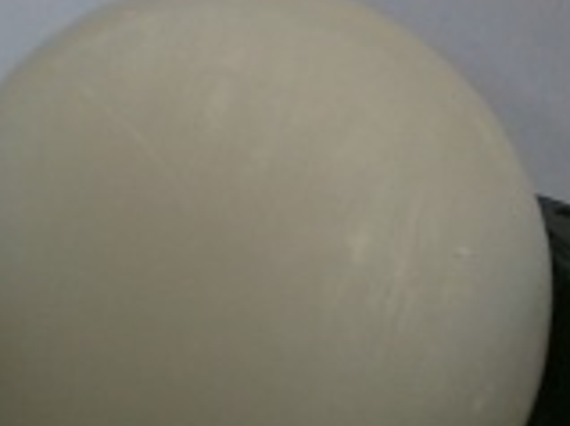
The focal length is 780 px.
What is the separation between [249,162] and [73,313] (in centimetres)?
2.0

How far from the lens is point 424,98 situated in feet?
0.25

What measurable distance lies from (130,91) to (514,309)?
4.0cm

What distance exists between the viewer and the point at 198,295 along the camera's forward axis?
0.07 m

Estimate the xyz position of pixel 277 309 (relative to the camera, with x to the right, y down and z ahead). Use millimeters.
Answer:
(-1, 8, 67)

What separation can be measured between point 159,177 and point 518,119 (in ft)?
0.24

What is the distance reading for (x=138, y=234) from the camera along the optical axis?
0.217 feet

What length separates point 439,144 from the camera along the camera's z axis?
7.4 centimetres

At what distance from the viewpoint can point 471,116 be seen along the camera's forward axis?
0.259 ft

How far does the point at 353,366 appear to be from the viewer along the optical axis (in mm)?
68

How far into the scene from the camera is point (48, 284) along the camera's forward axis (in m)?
0.07

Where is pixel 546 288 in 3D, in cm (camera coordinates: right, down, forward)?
(2.5, 0.7, 8.2)

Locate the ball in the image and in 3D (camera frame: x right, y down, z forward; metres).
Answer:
[234, 298], at (-0.004, 0.007, 0.066)

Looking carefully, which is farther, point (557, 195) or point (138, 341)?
point (557, 195)

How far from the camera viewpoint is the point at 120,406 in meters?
0.07

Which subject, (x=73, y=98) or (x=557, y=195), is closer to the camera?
(x=73, y=98)
